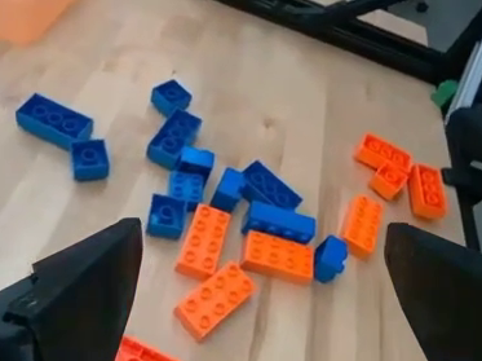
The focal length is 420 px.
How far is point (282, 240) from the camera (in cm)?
38.8
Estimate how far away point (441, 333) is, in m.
0.09
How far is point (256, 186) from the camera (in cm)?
42.3
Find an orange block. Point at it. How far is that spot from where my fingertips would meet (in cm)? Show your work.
Where the fingertips would meet: at (264, 245), depth ≈ 11.0 cm
Orange block: at (226, 290), depth ≈ 34.5 cm
Ahead = object depth − fingertip depth = 34.5 − 11.0 = 23.5 cm
Right of the fingertips ≈ -0.9 cm
Down from the fingertips ≈ 7.8 cm
Straight-line distance = √(ahead² + right² + down²) = √(23.5² + (-0.9)² + 7.8²) = 24.8 cm
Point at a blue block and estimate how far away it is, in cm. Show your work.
Pixel: (48, 120)
Edge pixels: (21, 107), (87, 138)
Apparent size = √((87 − 21)² + (138 − 107)²) = 73 px
True size ≈ 7.0 cm
Distance from the camera = focal length × true size ÷ apparent size = 420 × 7.0 ÷ 73 = 40.3 cm
